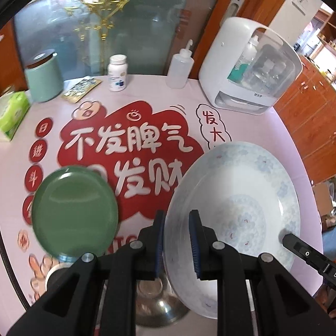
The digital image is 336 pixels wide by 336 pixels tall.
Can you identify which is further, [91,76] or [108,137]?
[91,76]

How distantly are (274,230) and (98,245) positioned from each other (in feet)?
0.87

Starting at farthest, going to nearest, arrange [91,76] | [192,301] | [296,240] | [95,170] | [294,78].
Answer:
[91,76]
[294,78]
[95,170]
[296,240]
[192,301]

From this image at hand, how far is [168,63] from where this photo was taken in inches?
18.34

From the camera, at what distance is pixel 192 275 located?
0.11m

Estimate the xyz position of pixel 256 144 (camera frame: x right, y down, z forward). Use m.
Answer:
(0.269, -0.075, 0.425)

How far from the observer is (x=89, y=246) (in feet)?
0.73

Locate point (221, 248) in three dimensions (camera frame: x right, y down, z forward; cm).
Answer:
(2.8, 4.2, 7.1)

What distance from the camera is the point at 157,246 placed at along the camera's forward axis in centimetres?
7.6

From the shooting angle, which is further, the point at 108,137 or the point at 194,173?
the point at 108,137

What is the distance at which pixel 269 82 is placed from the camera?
0.37 meters

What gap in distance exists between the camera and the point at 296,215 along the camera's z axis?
0.474 feet

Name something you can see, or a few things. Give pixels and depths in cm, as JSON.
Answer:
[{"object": "pill bottle", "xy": [117, 73], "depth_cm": 33.8}, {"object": "white cabinet appliance", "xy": [227, 64], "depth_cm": 30.9}, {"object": "green plate", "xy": [74, 211], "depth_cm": 24.1}, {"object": "squeeze bottle", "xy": [179, 69], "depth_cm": 38.4}, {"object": "steel bowl", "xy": [157, 304], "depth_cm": 19.8}, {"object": "pink printed tablecloth", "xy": [149, 95], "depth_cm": 40.9}]

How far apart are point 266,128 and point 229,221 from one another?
48.2 cm

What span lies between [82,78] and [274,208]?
22.20 inches

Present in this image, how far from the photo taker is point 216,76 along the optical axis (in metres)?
0.36

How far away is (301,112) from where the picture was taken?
1.28 metres

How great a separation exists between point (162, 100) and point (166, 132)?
0.11 meters
